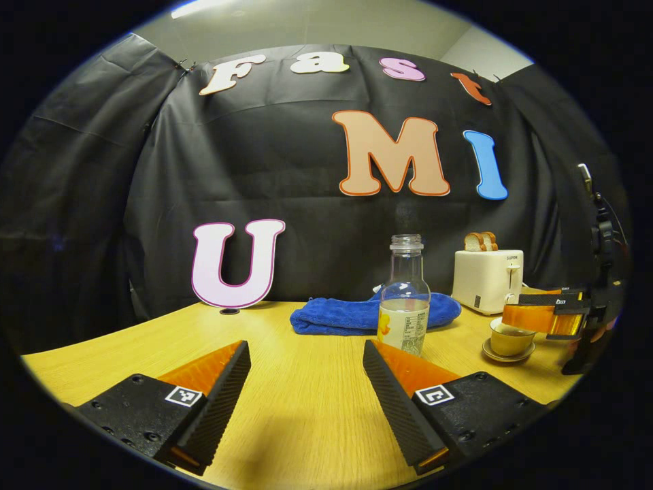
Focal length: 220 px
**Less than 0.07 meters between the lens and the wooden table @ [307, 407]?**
Nope.

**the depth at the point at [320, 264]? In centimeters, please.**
63.0 centimeters.

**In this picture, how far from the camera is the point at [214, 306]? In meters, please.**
0.555 meters.

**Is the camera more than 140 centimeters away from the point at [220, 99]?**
Nope.

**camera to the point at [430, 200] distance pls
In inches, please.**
23.2 inches.

